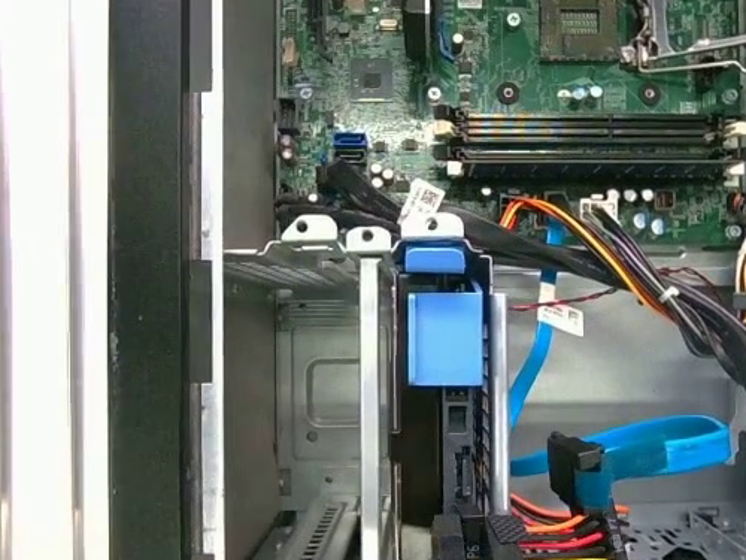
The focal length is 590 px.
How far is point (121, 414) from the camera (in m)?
0.146
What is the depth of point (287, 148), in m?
0.296
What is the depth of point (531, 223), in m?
0.294
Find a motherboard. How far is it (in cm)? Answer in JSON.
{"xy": [472, 72], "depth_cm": 30.9}
